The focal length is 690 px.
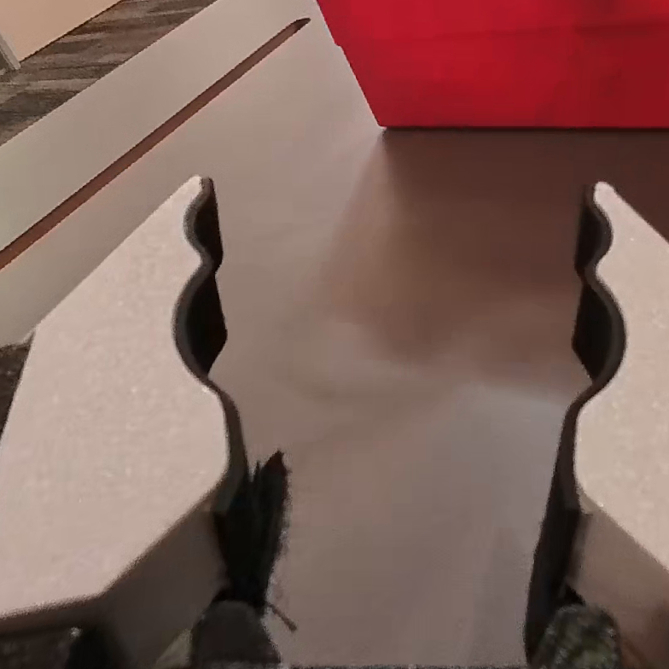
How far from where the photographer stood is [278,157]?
0.376m

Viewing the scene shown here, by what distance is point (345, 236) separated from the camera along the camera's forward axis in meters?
0.300

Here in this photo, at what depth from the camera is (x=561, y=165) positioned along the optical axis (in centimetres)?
28.0

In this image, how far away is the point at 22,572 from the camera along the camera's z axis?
7.0 centimetres

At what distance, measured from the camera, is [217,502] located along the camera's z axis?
0.074 m

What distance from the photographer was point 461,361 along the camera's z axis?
0.226 m

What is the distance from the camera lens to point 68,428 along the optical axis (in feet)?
0.271
